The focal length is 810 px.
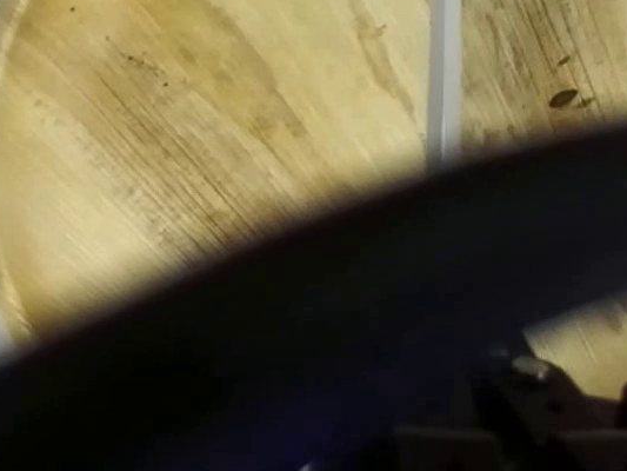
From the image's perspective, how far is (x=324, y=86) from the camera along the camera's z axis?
0.27m

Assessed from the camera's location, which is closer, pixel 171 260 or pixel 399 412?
pixel 399 412

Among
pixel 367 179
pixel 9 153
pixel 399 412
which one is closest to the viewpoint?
pixel 399 412

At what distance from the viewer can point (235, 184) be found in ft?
0.91

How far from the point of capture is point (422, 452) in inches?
3.92

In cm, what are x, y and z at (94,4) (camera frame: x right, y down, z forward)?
(-7.1, -7.5, 25.6)

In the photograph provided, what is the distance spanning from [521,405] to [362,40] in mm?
173

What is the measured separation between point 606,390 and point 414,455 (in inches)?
8.22

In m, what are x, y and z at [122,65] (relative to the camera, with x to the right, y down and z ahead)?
(-0.063, -0.057, 0.265)

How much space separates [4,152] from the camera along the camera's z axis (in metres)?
0.26

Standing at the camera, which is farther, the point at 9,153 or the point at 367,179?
the point at 367,179

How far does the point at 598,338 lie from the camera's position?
0.29 m

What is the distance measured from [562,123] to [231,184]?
0.376 feet

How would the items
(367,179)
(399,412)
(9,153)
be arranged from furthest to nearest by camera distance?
(367,179) → (9,153) → (399,412)

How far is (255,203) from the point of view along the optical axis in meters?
0.28

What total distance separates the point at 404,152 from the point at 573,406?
0.17 metres

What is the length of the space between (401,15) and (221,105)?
0.07 metres

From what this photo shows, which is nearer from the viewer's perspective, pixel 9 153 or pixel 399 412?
pixel 399 412

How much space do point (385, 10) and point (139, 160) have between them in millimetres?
96

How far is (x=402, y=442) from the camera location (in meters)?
0.10

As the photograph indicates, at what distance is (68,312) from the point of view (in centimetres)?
28.1

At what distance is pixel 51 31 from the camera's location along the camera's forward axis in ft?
0.83

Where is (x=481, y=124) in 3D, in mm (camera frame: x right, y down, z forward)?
(57, -38, 276)
